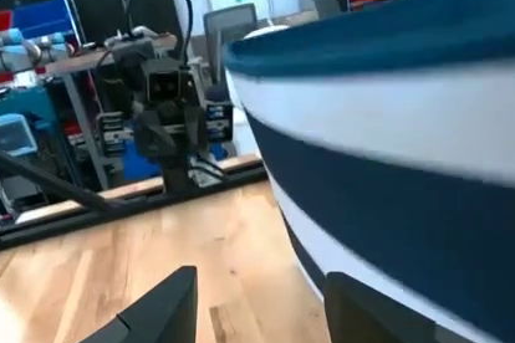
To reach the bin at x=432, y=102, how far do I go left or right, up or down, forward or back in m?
0.052 to the right, 0.046 up and 0.029 forward

